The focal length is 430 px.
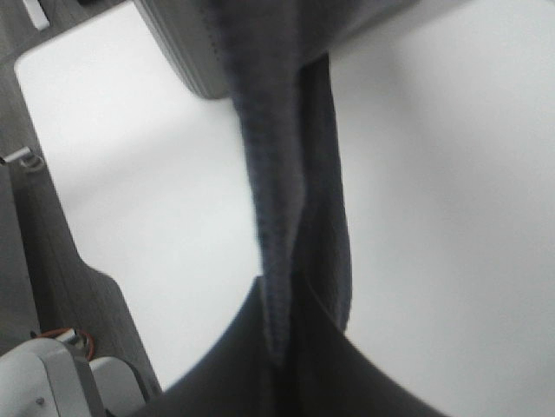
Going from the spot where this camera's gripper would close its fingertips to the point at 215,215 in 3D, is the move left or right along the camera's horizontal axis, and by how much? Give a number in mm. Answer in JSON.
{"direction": "left", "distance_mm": 61}

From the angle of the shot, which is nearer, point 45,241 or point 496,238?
point 496,238

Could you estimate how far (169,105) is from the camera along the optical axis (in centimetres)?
50.5

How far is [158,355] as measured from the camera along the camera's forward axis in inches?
14.49

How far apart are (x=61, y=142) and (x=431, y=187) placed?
0.409 m

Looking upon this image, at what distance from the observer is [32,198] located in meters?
1.535

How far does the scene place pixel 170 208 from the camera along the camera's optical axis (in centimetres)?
43.7

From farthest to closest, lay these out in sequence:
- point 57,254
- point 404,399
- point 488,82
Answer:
point 57,254, point 488,82, point 404,399

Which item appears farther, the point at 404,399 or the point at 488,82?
the point at 488,82

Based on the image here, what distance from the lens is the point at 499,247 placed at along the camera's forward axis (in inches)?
14.09

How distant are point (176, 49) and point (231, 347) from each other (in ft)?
1.221

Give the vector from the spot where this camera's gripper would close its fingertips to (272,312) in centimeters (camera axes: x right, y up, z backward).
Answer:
(-0.1, 0.6, 2.6)

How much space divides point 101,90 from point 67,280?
1.022 m

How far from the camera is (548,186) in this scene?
375 mm

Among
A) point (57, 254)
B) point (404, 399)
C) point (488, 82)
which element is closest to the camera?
point (404, 399)

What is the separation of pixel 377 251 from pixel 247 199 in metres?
0.134

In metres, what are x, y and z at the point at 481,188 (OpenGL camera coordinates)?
(0.180, 0.005, -0.386)

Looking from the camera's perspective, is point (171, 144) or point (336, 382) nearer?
point (336, 382)

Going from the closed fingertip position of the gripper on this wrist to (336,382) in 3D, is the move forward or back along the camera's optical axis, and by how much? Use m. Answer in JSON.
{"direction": "back", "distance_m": 0.051}

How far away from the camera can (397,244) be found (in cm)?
37.4

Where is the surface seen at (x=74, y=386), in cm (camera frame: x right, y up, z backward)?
(-26.0, -24.6, -56.1)

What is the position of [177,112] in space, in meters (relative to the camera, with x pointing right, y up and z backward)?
(-0.115, 0.093, -0.498)

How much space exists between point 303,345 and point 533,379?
305 mm

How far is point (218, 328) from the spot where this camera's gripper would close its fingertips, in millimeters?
267

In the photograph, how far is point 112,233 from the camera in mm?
435

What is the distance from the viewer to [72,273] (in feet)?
4.509

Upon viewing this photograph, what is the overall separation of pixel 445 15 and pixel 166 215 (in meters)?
0.383
